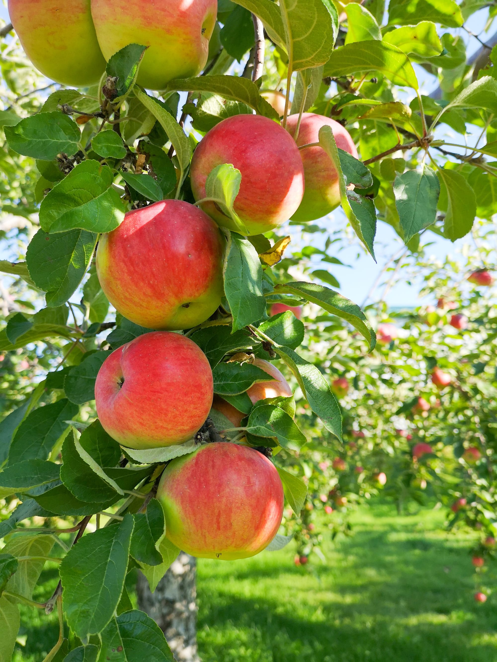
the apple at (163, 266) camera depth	46.7 cm.
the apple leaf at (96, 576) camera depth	43.2 cm.
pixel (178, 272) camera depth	46.8 cm.
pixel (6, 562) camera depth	51.1 cm.
